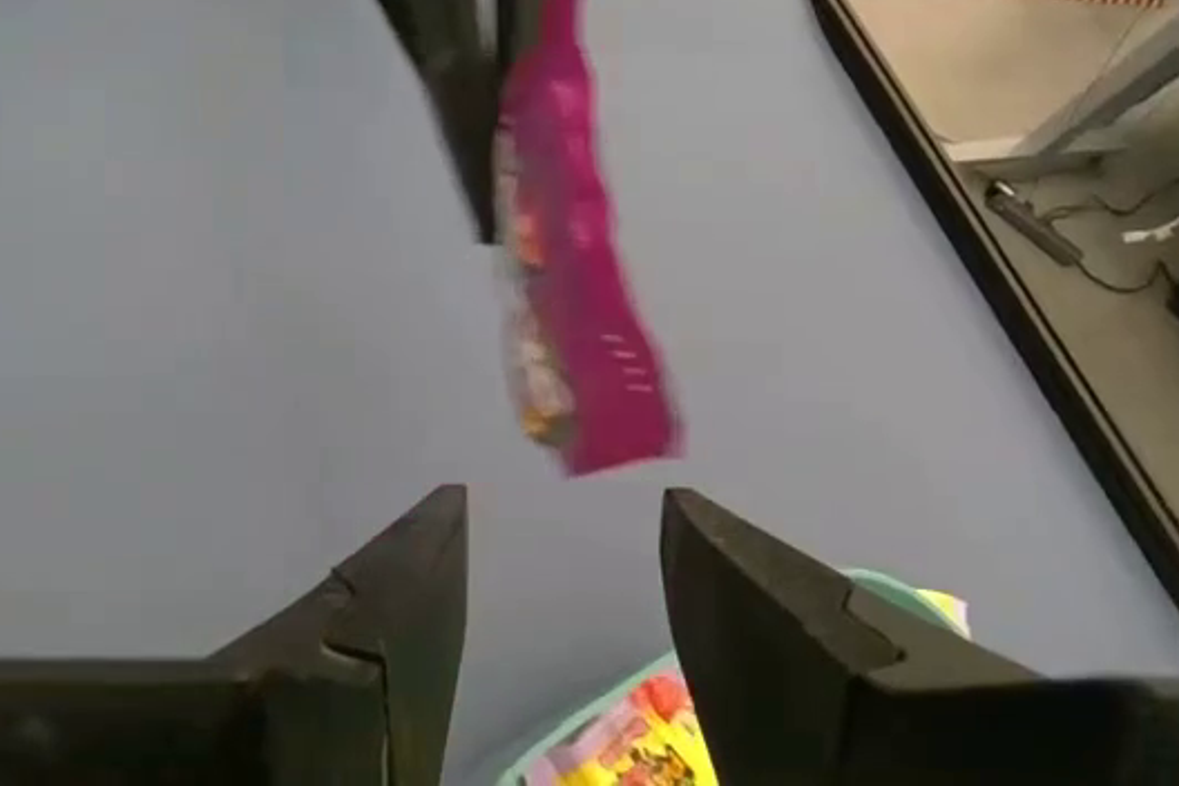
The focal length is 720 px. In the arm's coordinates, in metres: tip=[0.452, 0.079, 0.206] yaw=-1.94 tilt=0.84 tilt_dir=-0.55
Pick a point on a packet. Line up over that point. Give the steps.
Packet: pixel (577, 298)
Spot straight below the gripper: (429, 656)
Offset right in the picture ≈ 0.003 m
Offset up in the picture ≈ 0.040 m
Picture right, in the arm's axes = (cos(yaw), sin(yaw)) = (cos(-1.94), sin(-1.94)) = (-0.361, -0.933)
Picture up, in the arm's axes = (-sin(yaw), cos(yaw)) = (0.933, -0.361)
Move = offset right * picture right + offset up * picture up = 0.003 * (-0.361, -0.933) + 0.040 * (0.933, -0.361) = (0.036, -0.017) m
Goal = tip + move = (0.452, 0.079) + (0.036, -0.017) = (0.488, 0.062) m
Distance to move = sqrt(0.036^2 + (-0.017)^2) = 0.040 m
Lined up before moving (within 0.02 m)? 0.040 >= 0.02, so no
